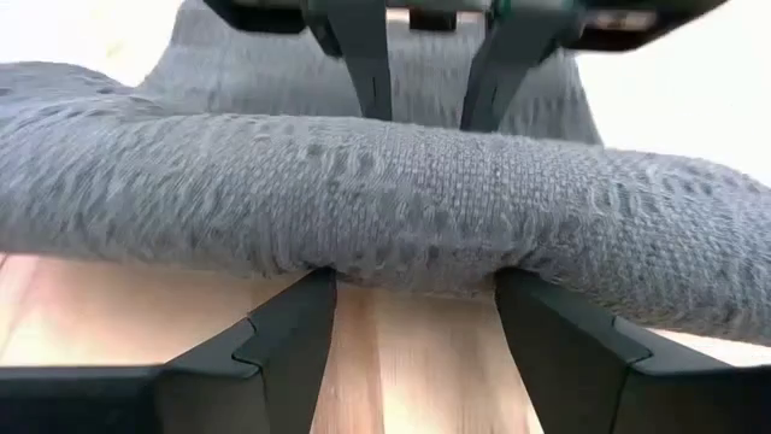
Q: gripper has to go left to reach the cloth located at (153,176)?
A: Yes.
